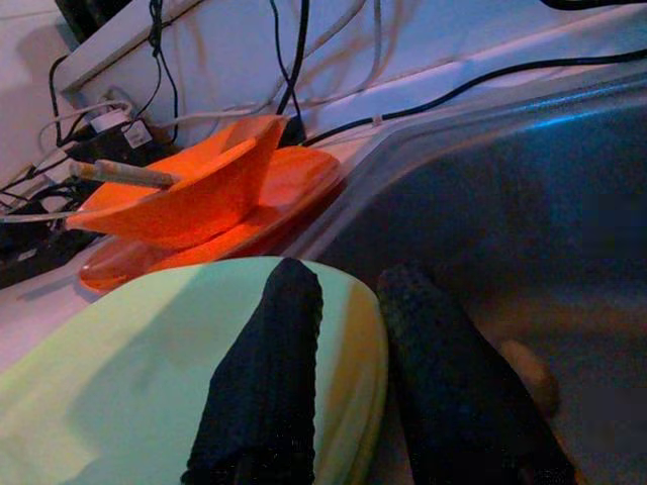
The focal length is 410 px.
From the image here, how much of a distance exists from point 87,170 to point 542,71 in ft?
1.169

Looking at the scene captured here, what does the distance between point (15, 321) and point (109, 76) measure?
48.5 cm

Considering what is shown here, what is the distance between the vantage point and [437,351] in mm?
69

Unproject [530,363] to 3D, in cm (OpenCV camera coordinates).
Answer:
(16.3, 9.8, 31.4)

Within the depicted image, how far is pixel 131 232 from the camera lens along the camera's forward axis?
279mm

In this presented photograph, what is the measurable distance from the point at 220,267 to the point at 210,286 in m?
0.012

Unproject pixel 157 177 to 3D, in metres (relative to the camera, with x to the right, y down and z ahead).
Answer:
(-0.091, -0.034, 0.221)

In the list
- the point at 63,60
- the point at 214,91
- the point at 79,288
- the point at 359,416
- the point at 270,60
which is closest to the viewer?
the point at 359,416

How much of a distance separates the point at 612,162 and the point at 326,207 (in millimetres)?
200

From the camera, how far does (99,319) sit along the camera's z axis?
0.750 feet

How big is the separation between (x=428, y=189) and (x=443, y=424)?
270 millimetres

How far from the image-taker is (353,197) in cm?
29.5

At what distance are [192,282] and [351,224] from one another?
0.113 meters

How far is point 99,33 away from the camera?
2.001 ft

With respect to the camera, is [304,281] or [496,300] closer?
[304,281]

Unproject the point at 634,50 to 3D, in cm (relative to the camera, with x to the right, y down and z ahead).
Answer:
(23.6, -14.3, 30.4)

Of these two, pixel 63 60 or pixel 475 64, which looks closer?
pixel 475 64

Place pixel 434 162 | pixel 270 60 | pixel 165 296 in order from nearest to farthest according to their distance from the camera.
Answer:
1. pixel 165 296
2. pixel 434 162
3. pixel 270 60

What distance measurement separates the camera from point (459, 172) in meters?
0.315

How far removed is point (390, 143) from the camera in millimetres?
363

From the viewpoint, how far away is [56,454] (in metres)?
0.163

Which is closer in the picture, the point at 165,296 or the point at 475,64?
the point at 165,296

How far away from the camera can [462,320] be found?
75mm
